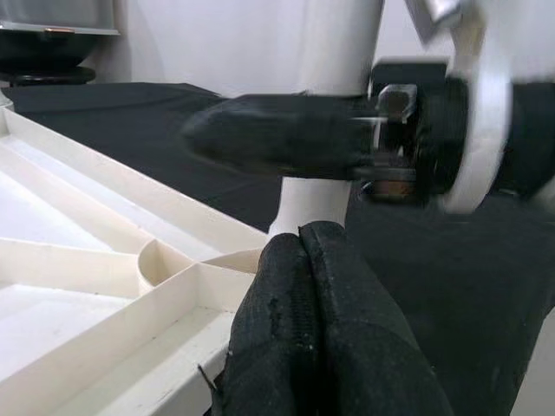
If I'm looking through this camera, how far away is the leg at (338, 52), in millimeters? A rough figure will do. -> about 138mm
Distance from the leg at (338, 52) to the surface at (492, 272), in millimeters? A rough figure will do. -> about 240mm
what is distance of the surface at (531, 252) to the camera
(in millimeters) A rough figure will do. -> about 324mm
